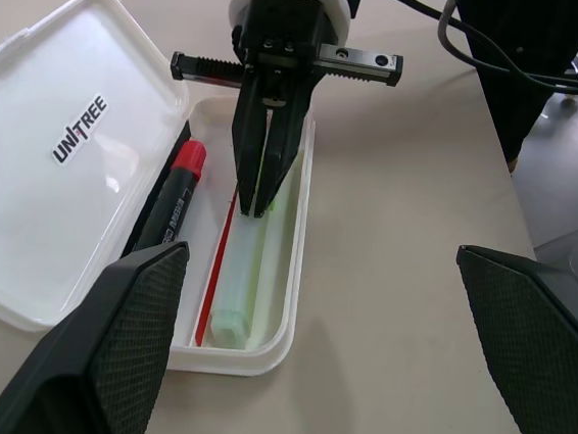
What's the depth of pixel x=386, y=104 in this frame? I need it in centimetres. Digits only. 30.4
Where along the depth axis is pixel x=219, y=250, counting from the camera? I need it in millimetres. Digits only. 211
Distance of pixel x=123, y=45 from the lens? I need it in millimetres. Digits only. 279
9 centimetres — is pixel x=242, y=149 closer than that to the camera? no
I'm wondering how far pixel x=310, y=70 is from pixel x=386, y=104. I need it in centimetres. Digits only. 12.6
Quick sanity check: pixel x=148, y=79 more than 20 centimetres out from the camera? yes
